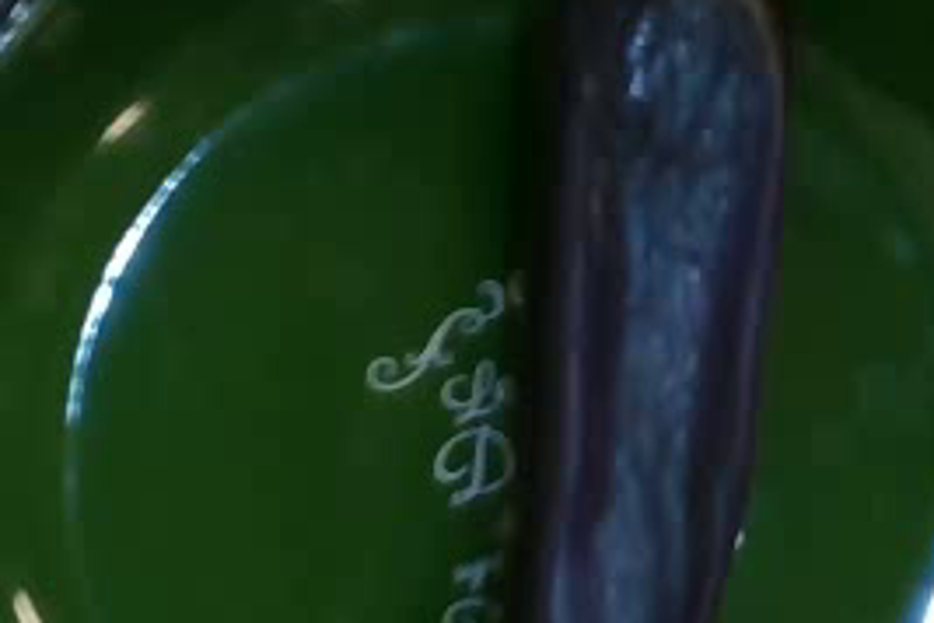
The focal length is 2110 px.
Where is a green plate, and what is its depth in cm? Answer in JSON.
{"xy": [180, 432], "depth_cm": 36.5}
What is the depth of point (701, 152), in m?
0.34
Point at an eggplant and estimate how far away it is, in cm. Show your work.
Position in the image: (662, 229)
Edge pixels: (530, 487), (742, 510)
Span in the image = sqrt((742 - 530)^2 + (510 - 487)^2) = 213 px
Actual span ≈ 3.4 cm
Depth = focal length * actual span / span in the image = 2110 * 3.4 / 213 = 33.7 cm
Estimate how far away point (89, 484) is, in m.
0.36
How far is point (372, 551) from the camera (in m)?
0.36
